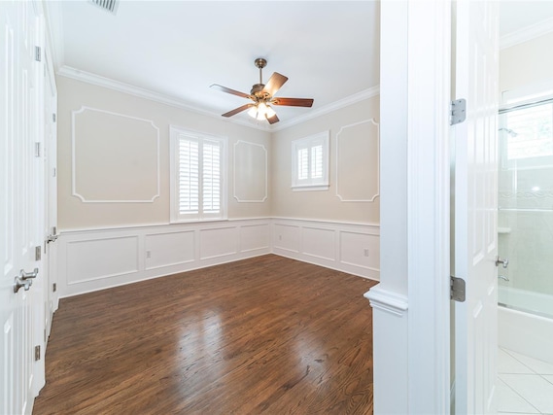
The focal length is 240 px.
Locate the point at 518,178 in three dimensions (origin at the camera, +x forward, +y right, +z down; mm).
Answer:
(2197, 2210, -266)

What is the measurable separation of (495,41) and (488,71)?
0.93 feet

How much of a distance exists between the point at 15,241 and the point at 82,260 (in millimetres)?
2588

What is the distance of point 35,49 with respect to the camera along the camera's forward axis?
142 centimetres

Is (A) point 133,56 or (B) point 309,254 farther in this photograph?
(B) point 309,254

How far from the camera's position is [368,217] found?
3.70m

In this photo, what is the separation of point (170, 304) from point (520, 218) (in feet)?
11.9

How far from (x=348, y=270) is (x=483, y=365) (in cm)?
287

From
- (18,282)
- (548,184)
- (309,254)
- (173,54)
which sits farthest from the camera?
(309,254)

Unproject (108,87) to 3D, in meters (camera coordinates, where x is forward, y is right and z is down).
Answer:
(3.24, -2.28, -1.62)

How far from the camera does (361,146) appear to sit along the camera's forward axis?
3768mm

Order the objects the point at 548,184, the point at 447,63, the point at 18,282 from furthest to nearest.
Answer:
the point at 548,184 > the point at 18,282 > the point at 447,63

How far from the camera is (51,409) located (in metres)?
1.39

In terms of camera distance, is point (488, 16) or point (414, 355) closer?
point (414, 355)

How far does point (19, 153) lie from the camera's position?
1015mm

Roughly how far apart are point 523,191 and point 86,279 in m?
4.87

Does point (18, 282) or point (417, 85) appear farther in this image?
point (18, 282)

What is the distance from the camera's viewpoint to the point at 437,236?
77 cm

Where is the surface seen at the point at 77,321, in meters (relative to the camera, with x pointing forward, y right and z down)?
(2.38, -1.99, 1.13)

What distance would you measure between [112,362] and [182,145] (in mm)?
3087

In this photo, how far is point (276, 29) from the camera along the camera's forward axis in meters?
2.27

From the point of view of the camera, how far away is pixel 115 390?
5.02ft

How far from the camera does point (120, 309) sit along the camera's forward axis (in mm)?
2635
